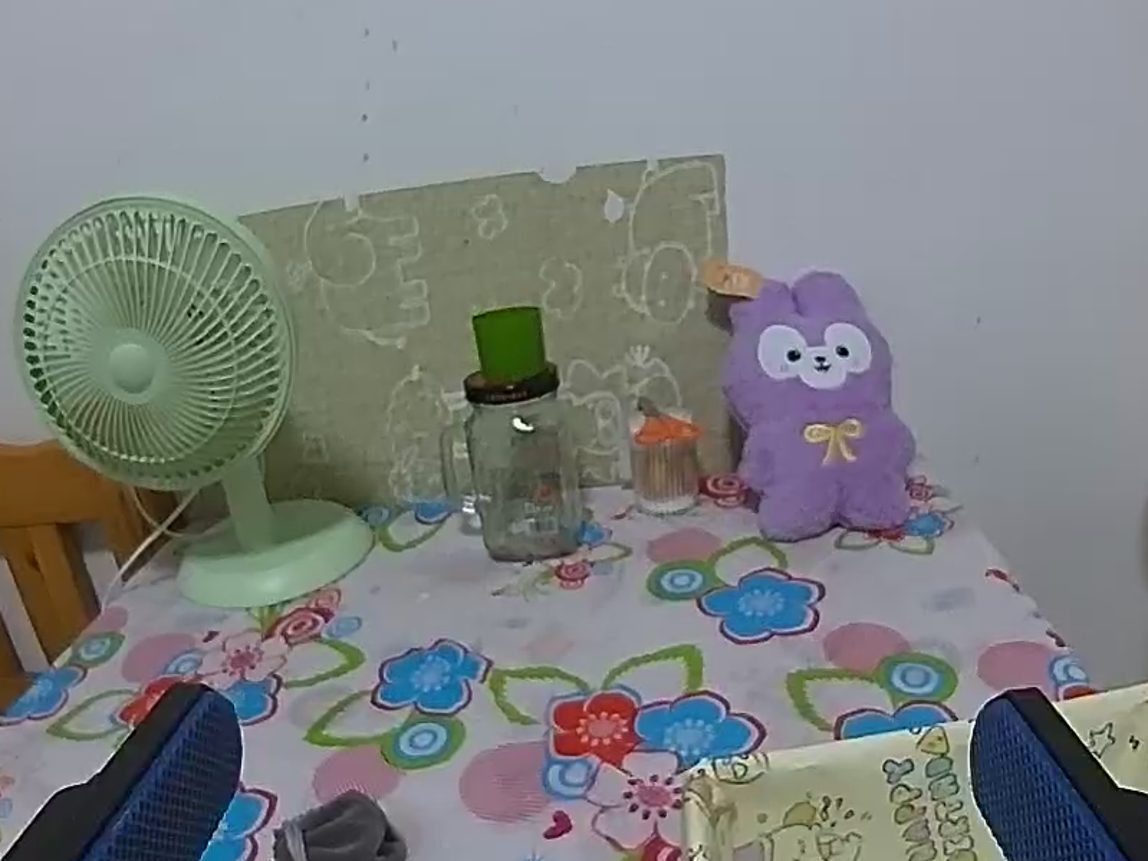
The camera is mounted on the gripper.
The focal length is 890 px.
To wedge a folded napkin into the gap between the purple plush rabbit @ [806, 368] and the green fan @ [151, 304], which side of the purple plush rabbit @ [806, 368] should it go against, from the camera's view: left or right?
Options: left | right
left
On a slide of this picture viewed from its reverse side, which way from the purple plush rabbit @ [806, 368] is the green fan @ [151, 304], right or left?
Options: right | left
right
